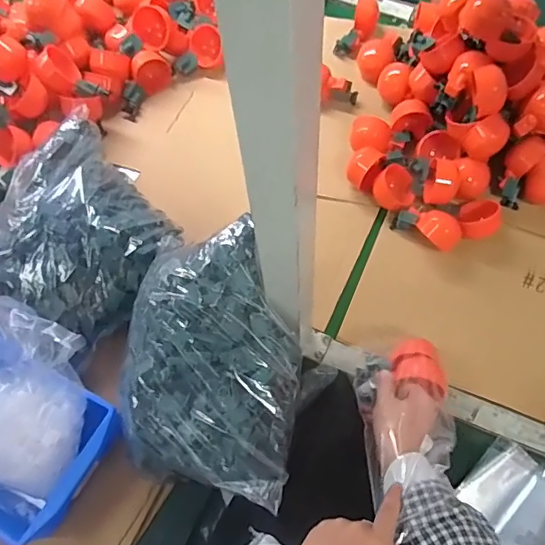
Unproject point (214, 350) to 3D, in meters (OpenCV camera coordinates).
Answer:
(-0.062, 0.085, 0.542)

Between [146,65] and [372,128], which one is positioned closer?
[372,128]

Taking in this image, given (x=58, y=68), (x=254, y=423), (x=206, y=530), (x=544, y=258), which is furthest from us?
(x=58, y=68)

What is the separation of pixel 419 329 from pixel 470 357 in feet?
0.266

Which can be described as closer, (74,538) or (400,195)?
(74,538)

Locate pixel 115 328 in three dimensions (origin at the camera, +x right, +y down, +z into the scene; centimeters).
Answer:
(-20.2, 7.5, 66.9)

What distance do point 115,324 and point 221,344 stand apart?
0.192 meters

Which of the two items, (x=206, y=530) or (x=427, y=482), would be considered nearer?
(x=427, y=482)

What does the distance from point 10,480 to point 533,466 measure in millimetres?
625

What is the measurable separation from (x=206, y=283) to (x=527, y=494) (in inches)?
18.16

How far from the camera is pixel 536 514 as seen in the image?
576 millimetres

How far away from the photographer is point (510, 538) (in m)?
0.568

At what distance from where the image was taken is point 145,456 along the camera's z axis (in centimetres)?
55.7

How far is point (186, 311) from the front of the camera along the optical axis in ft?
1.778

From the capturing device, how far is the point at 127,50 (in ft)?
2.878

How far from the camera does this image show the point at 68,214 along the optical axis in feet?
2.183

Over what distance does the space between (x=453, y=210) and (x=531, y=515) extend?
0.424 metres

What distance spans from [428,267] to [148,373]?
416 mm

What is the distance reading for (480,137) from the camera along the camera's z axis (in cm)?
70.0

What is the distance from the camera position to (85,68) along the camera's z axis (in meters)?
0.869

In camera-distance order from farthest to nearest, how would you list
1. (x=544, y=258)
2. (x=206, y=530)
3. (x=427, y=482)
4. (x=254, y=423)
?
1. (x=544, y=258)
2. (x=206, y=530)
3. (x=254, y=423)
4. (x=427, y=482)

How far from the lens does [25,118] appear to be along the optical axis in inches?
32.49

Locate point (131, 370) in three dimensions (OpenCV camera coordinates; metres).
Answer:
(-0.157, 0.111, 0.571)
